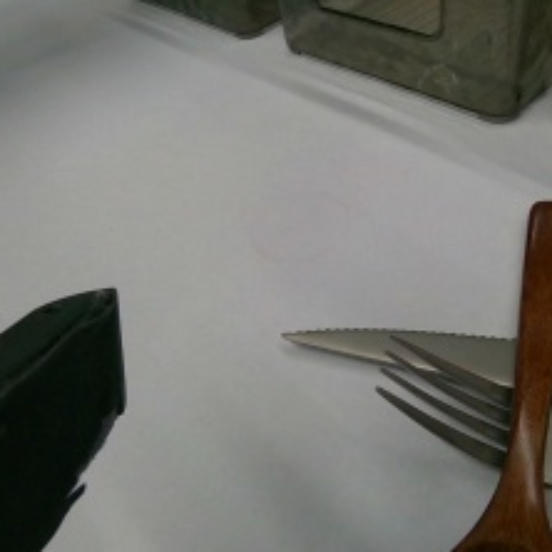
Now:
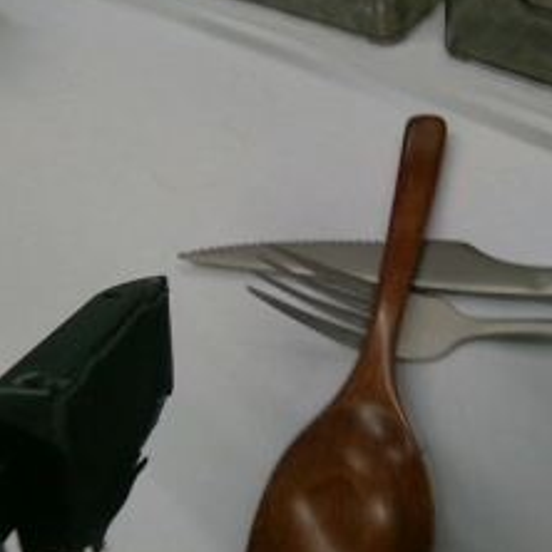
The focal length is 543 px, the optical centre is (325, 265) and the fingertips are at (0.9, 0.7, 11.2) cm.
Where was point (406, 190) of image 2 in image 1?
[537, 283]
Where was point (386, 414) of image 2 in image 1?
out of view
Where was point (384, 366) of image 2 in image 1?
[530, 493]
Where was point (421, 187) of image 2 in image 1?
out of view
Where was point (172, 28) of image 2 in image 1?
[271, 91]
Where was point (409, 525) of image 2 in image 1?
out of view
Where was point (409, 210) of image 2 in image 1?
[542, 306]
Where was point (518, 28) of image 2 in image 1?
out of view
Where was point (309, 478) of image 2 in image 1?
out of view
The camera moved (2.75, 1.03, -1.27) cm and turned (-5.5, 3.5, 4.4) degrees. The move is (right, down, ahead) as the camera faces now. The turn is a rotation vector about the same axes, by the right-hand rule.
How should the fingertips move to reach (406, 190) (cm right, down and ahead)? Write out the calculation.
In image 1: (537, 283)
Lens distortion: small
Without the rotation = (537, 283) rotated by (5.5, -3.5, -4.4) degrees = (499, 216)
Parallax in x = 499 - 406 = 93 px
Pixels from centre = 499 - 325 = 174 px
Depth = (focal length * move right - pixels from centre * move ahead) / parallax = (543 * 2.75 - 174 * (-1.27)) / 93 = (1493.25 - (-220.98)) / 93 = 1714.23 / 93 = 18.4 cm
Right of the camera = (x - centre x) * depth / focal length = (406 - 325) * 18.4 / 543 = 2.7 cm
Down from the camera = (y - centre y) * depth / focal length = (190 - 265) * 18.4 / 543 = -2.5 cm
Offset = (right, down, depth) - fingertips = (2.7, -2.5, 18.4) - (0.9, 0.7, 11.2) = (1.8, -3.2, 7.2) cm
Would the fingertips close on that exact spot? no
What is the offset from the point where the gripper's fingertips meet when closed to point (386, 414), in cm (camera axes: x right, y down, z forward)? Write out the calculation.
In image 1: out of view, so can't triangulate
Depth by eye: about 13.5 cm
Right of the camera = (x - centre x) * depth / focal length = (386 - 325) * 13.5 / 543 = 1.5 cm
Down from the camera = (y - centre y) * depth / focal length = (414 - 265) * 13.5 / 543 = 3.7 cm
Offset = (right, down, depth) - fingertips = (1.5, 3.7, 13.5) - (0.9, 0.7, 11.2) = (0.6, 3.0, 2.3) cm
Would the fingertips close on that exact spot? no
